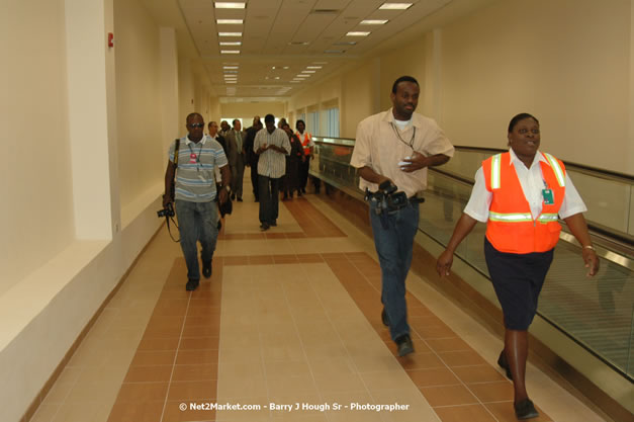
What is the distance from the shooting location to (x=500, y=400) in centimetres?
362

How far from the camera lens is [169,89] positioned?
549 inches

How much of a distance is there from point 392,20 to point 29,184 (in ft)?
35.2

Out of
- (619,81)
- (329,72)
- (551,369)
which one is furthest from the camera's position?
(329,72)

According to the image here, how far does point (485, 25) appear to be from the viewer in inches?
497

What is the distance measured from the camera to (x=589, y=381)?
357 centimetres

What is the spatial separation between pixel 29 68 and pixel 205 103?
26.5m

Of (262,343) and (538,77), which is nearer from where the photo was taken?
(262,343)

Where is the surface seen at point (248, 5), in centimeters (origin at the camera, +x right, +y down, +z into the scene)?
(-129, -384, 1160)

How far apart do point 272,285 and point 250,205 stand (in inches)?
272

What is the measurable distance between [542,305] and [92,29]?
440cm

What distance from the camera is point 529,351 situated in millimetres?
4312

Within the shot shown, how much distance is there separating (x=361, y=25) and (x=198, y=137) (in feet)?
30.5

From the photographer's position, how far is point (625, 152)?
8.59 m

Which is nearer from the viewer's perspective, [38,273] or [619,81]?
[38,273]

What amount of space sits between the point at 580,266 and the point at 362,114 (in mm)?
19178

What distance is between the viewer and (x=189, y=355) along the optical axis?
4328mm

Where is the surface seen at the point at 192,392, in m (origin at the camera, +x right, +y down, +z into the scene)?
(-0.74, 1.08, 3.71)

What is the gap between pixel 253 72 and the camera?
24547 mm

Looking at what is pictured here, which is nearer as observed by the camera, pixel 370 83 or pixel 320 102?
pixel 370 83

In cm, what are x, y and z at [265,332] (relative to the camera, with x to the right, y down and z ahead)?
(-40, 95, 484)

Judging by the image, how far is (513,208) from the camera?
330 cm

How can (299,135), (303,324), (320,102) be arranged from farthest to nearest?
1. (320,102)
2. (299,135)
3. (303,324)
